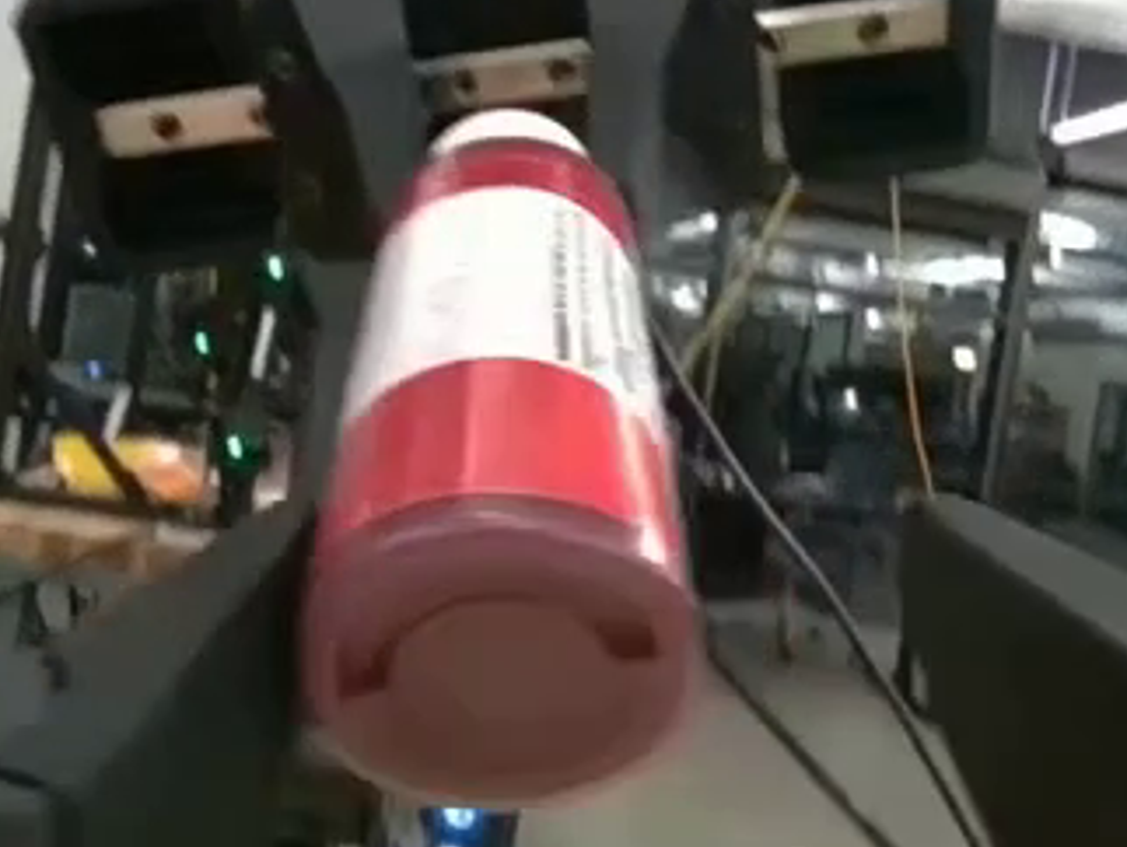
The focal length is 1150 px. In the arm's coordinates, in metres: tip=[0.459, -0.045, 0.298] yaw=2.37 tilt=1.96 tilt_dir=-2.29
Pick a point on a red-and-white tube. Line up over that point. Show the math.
Red-and-white tube: at (505, 649)
Where the gripper would land: (642, 557)
Offset right in the image ≈ -0.012 m
Offset up in the image ≈ -0.022 m
Image right, in the arm's axes = (cos(yaw), sin(yaw)) = (cos(2.37), sin(2.37)) = (-0.717, 0.697)
Image up, in the arm's axes = (-sin(yaw), cos(yaw)) = (-0.697, -0.717)
Move = offset right · image right + offset up · image up = -0.012 · (-0.717, 0.697) + (-0.022) · (-0.697, -0.717) = (0.024, 0.007) m
Target = tip + move = (0.459, -0.045) + (0.024, 0.007) = (0.483, -0.038) m
Length of the move = √(0.024² + 0.007²) = 0.025 m
Lined up before moving (within 0.02 m)? 0.025 ≥ 0.02, so no
